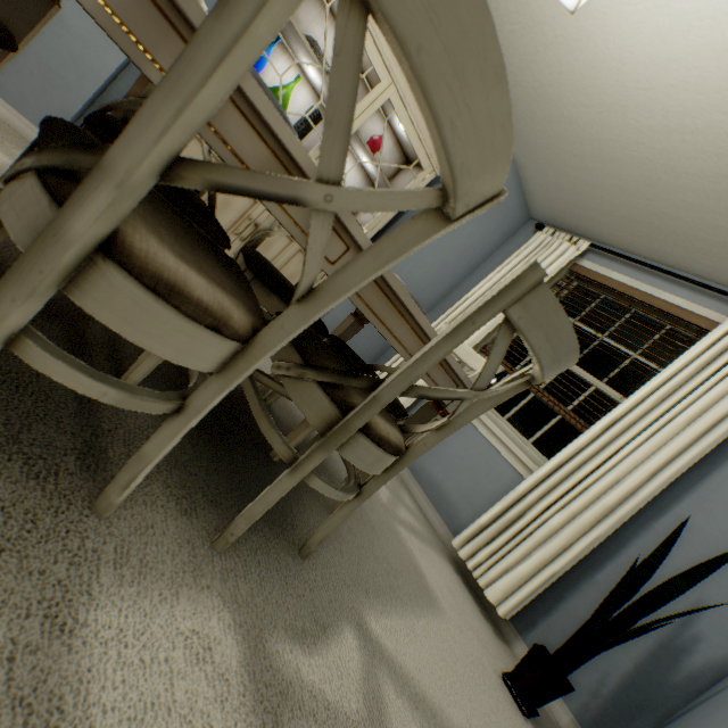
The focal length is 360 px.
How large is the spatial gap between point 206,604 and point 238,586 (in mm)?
107

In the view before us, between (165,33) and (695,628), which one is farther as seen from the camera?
(695,628)

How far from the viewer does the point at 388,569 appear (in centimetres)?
155

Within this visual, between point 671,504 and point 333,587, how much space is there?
6.42 feet

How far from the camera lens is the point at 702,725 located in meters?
1.23

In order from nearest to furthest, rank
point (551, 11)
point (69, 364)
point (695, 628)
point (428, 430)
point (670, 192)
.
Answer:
1. point (69, 364)
2. point (428, 430)
3. point (695, 628)
4. point (551, 11)
5. point (670, 192)

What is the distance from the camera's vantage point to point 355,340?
3.49 m

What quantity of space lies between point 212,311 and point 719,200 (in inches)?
107

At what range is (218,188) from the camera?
0.47 metres

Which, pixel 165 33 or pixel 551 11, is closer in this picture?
pixel 165 33

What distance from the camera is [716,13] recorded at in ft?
4.79

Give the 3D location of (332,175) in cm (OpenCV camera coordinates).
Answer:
(-4, -25, 48)

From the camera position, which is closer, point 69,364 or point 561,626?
point 69,364

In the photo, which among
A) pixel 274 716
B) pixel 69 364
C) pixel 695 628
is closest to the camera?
pixel 69 364

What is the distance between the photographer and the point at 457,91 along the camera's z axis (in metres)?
0.43

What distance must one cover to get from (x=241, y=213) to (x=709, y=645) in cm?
345

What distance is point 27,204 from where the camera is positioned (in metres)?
0.49

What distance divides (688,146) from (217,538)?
9.14ft

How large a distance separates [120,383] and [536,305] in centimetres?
79

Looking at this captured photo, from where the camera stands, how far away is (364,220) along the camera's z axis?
309 centimetres

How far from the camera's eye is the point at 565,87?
2.23 metres

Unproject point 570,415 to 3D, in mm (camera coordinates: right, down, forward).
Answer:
(1417, 355, 2498)

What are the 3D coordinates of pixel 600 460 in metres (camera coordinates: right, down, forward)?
(1.36, 0.55, 2.09)
